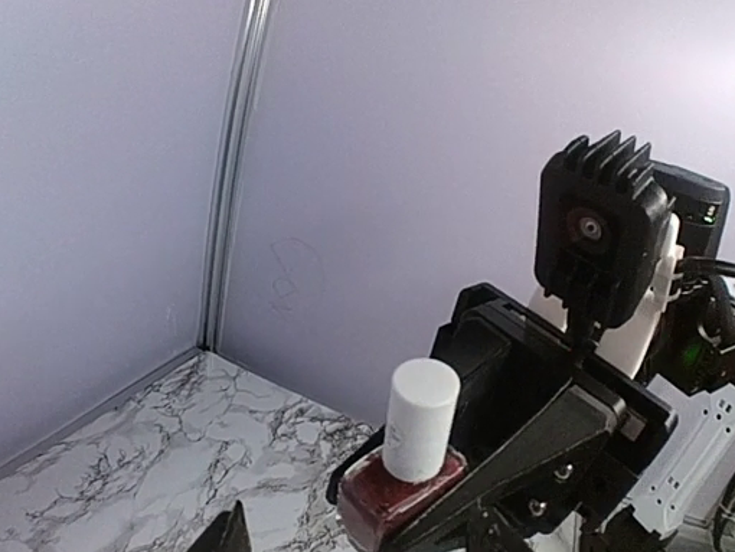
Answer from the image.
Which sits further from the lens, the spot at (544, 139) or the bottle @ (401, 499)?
The spot at (544, 139).
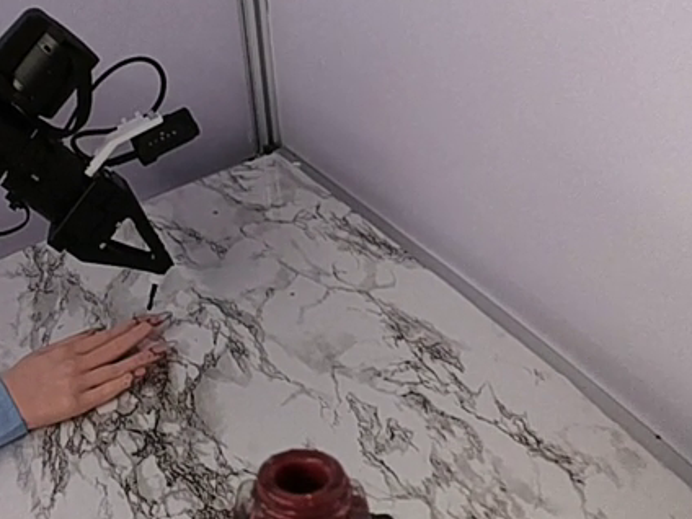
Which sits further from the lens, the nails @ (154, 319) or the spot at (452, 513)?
The nails @ (154, 319).
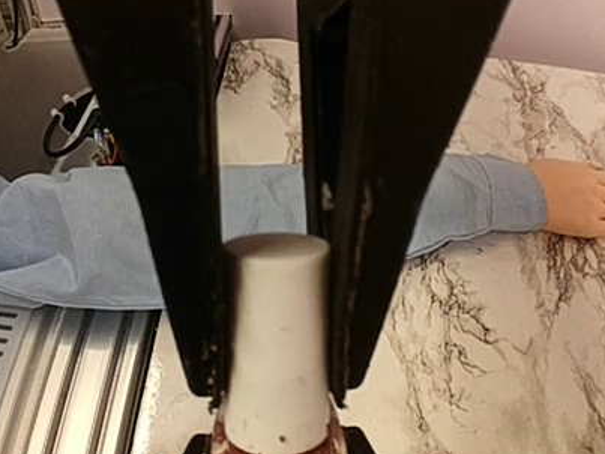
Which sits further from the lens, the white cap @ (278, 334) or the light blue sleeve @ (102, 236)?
The light blue sleeve.
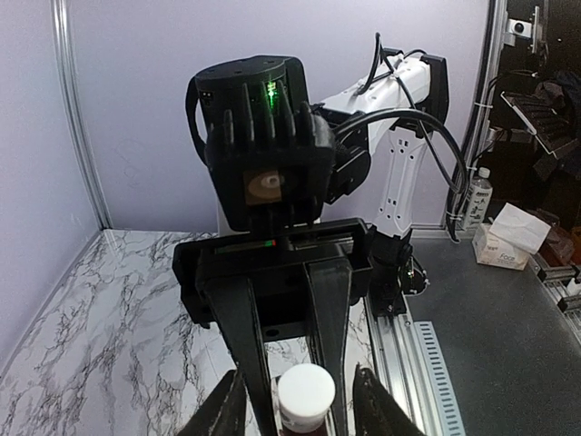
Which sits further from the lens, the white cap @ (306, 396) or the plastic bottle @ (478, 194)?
The plastic bottle.
